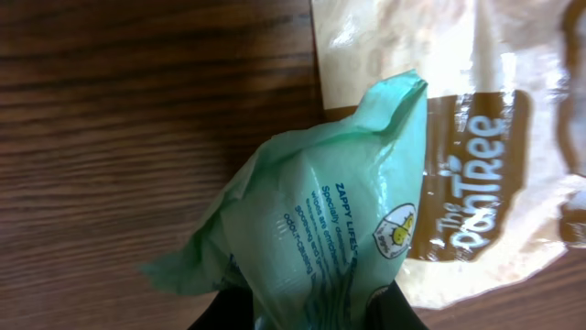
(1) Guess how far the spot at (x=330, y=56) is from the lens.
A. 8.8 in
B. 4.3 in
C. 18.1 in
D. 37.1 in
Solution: B
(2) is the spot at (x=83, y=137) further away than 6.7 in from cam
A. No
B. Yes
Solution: A
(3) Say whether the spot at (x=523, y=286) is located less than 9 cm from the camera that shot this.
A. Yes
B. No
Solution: B
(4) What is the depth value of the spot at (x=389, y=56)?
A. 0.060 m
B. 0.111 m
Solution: B
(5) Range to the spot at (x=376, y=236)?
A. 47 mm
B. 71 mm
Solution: B
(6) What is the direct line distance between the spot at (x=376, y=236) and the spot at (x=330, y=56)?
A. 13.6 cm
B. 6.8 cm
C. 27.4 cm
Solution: B
